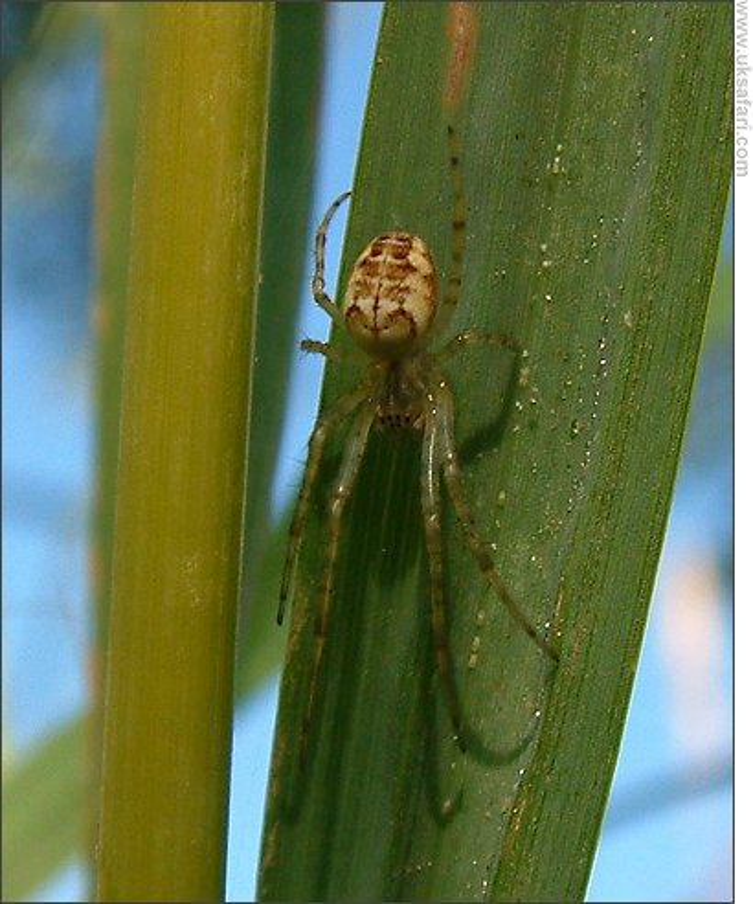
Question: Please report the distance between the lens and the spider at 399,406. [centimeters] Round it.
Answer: ~7 cm.

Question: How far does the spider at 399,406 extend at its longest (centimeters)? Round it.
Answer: ~2 cm.

